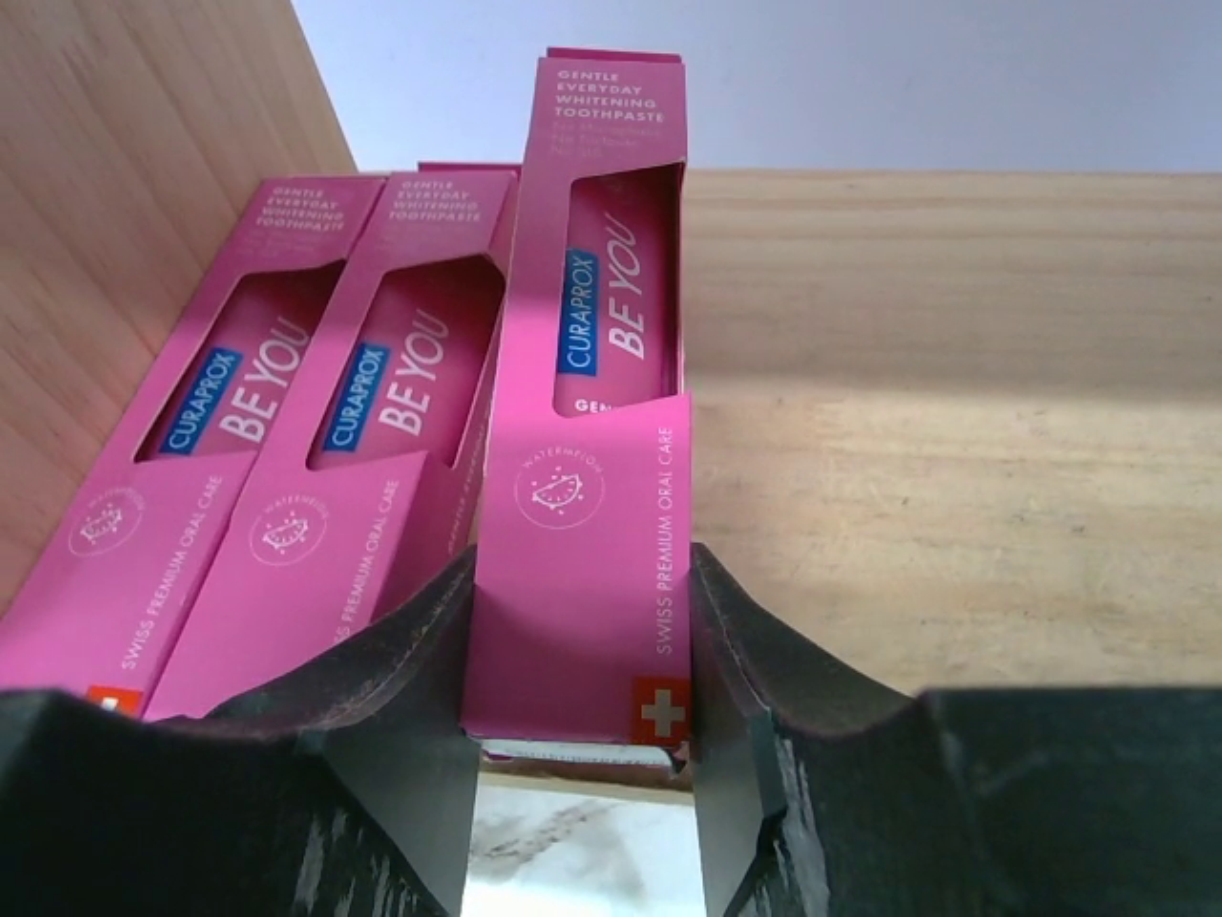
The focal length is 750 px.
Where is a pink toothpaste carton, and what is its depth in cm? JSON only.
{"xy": [579, 663], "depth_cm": 11.6}
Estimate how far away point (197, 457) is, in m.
0.158
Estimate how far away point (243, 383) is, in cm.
17.8
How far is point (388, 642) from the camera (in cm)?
9.4
